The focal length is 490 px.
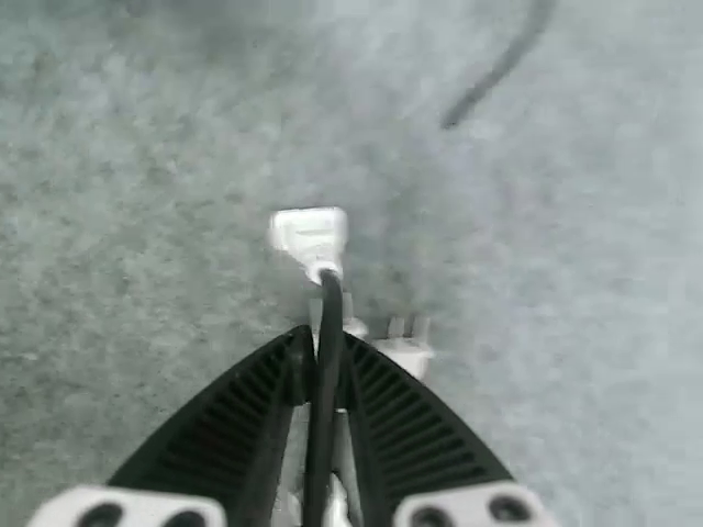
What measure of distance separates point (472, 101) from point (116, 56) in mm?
140

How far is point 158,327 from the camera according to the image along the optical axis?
0.181 meters

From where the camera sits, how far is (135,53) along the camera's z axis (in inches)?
6.10

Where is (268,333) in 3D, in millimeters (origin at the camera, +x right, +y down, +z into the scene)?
(-38, 28, 203)

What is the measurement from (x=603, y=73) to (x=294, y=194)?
0.172m

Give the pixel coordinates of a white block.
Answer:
(309, 235)

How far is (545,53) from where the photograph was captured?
0.752 feet

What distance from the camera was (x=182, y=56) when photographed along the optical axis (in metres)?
0.161

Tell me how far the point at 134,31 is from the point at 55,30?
0.85 inches

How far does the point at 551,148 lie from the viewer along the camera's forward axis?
0.246 m

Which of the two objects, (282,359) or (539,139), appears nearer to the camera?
(282,359)

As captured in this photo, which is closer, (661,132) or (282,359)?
(282,359)

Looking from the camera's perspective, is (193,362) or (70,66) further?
(193,362)

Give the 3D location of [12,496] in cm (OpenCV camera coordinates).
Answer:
(-12.3, 8.2, 17.2)

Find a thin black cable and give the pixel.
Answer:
[324,320]

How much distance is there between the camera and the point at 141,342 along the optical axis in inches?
7.04

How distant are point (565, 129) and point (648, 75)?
0.211 feet

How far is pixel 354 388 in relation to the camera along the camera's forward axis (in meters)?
0.108

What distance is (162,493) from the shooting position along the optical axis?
2.88 inches

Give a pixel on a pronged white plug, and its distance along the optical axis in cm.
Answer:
[402,342], 23.0 cm
